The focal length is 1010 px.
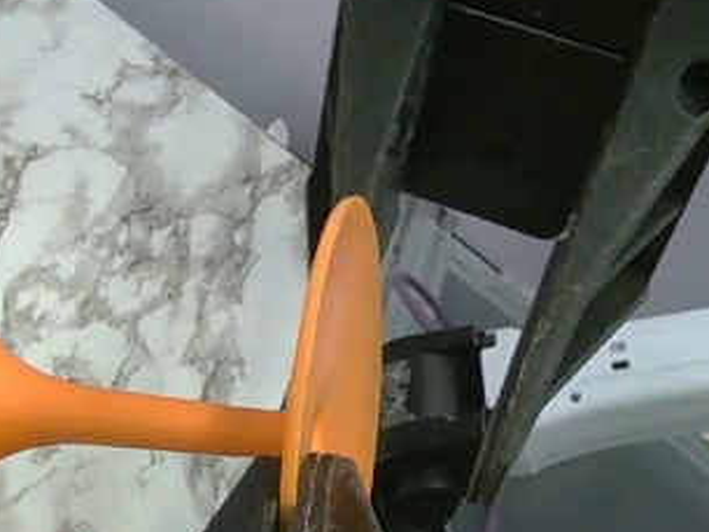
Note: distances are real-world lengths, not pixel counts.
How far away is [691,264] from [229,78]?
0.394m

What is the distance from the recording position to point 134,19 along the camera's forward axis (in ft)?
2.501

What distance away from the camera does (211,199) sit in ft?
2.220

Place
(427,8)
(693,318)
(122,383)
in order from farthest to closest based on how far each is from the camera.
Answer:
(122,383), (693,318), (427,8)

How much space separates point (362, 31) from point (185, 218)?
1.572ft

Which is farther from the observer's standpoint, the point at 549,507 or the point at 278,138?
the point at 278,138

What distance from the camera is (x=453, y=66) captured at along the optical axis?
0.206 m

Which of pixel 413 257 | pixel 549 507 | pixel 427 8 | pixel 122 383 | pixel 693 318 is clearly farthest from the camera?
pixel 413 257

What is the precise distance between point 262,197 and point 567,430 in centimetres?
30.9

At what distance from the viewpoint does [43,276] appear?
0.558m

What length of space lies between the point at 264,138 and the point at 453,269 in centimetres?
18.8

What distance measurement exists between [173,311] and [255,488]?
49.1 centimetres

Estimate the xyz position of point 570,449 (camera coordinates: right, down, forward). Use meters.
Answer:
(0.106, 0.091, 0.495)

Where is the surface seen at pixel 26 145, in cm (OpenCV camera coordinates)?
(-19.3, -7.0, 59.9)

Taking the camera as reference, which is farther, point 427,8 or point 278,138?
point 278,138

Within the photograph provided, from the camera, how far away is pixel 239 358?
619 millimetres

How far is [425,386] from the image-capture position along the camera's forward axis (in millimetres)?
505

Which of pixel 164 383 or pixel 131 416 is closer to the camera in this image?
pixel 131 416

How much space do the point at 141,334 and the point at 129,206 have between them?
3.57 inches

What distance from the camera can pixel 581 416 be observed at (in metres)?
0.480

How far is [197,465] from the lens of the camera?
0.558m

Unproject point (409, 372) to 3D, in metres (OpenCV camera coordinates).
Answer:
(0.028, 0.055, 0.514)

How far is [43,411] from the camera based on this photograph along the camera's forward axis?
148mm
